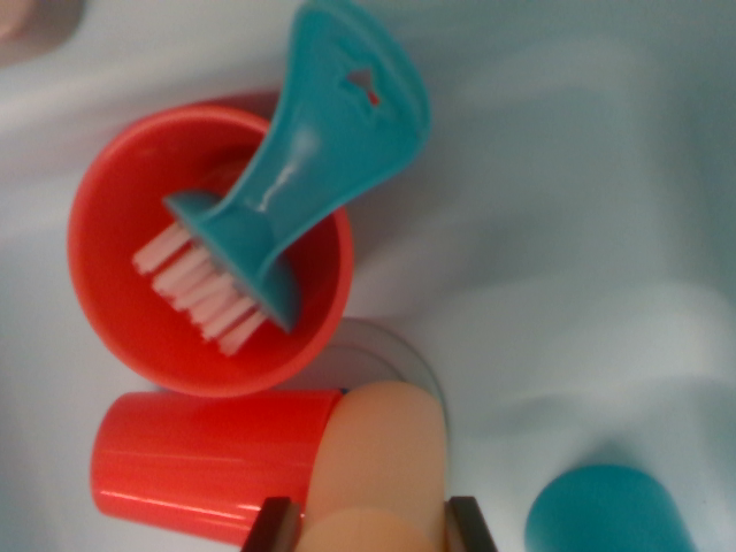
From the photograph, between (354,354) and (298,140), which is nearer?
(298,140)

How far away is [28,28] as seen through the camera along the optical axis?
10.8 cm

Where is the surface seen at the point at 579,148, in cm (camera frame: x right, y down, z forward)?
(4.9, -3.2, 16.9)

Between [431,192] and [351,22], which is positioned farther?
[431,192]

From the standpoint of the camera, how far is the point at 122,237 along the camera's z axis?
0.153 metres

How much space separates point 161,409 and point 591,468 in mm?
108

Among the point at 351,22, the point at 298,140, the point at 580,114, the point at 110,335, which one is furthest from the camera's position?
the point at 580,114

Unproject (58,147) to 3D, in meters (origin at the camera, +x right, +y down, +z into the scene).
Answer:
(-0.065, -0.028, 0.146)

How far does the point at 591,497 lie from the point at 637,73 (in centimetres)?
10.0

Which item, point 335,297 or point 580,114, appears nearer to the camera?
point 335,297

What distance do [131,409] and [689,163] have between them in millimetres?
142

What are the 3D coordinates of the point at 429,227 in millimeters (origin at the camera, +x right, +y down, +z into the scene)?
(14, -14, 176)

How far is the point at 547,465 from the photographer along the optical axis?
184mm

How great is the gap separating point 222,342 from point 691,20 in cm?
11.6

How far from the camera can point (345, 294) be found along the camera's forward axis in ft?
0.468

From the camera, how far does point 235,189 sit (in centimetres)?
13.9

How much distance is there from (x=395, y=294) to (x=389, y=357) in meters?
0.017

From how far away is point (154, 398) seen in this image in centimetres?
16.9

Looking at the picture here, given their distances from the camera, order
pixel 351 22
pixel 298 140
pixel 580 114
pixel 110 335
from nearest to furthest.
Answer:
pixel 351 22 < pixel 298 140 < pixel 110 335 < pixel 580 114

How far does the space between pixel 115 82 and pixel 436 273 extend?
0.088m

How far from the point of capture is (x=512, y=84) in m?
0.167

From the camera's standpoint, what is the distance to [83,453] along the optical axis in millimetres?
192

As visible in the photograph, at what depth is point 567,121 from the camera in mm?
168
